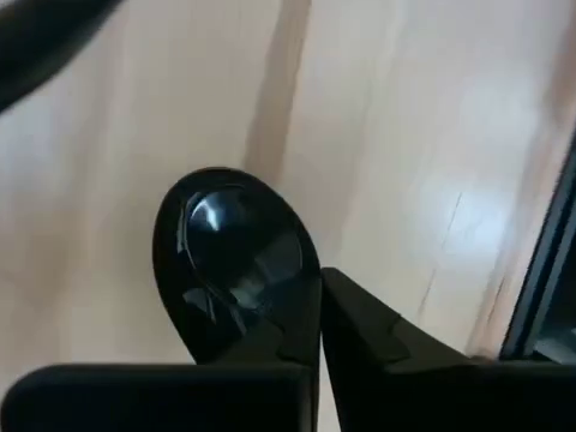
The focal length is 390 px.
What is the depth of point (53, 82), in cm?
10.4
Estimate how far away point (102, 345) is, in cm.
12.7
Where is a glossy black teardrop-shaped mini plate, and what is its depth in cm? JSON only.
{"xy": [233, 250], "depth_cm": 11.1}
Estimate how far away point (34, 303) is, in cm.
11.7
